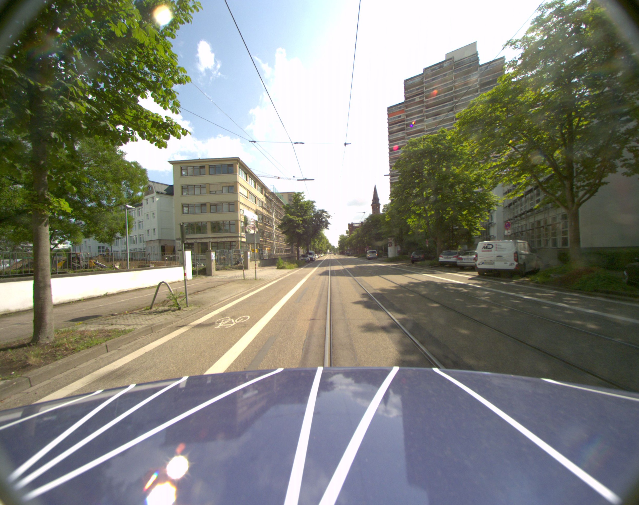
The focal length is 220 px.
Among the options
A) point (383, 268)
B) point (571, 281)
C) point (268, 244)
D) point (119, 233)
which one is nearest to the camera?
point (571, 281)

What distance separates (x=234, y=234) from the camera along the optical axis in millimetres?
44960

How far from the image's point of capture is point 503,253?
11.4 m

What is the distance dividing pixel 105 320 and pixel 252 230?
72.7 feet

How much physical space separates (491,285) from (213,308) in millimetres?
11720

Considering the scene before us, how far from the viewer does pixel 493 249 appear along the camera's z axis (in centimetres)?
1173

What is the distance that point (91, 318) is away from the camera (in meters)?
6.41

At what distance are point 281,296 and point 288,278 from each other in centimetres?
639

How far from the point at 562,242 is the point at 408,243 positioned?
25.8 metres

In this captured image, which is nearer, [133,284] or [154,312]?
[154,312]

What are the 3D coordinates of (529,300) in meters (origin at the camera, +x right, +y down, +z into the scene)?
(6.55, 1.44, 7.04)

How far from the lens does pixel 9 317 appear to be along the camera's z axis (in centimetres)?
624

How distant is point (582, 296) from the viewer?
24.5ft

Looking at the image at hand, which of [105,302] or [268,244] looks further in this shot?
[268,244]

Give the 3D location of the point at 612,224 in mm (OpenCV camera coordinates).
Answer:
(19930, -2114, 15334)

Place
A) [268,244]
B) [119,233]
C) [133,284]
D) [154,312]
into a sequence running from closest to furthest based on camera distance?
[154,312] < [133,284] < [119,233] < [268,244]

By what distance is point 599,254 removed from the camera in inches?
518

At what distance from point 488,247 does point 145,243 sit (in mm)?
78772

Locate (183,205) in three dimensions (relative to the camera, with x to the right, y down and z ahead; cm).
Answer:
(-2826, -1024, 4602)

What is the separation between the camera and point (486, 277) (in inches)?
500

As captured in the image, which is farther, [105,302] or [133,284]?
[133,284]

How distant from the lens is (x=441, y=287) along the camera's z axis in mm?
9991

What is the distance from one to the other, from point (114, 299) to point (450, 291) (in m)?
13.3
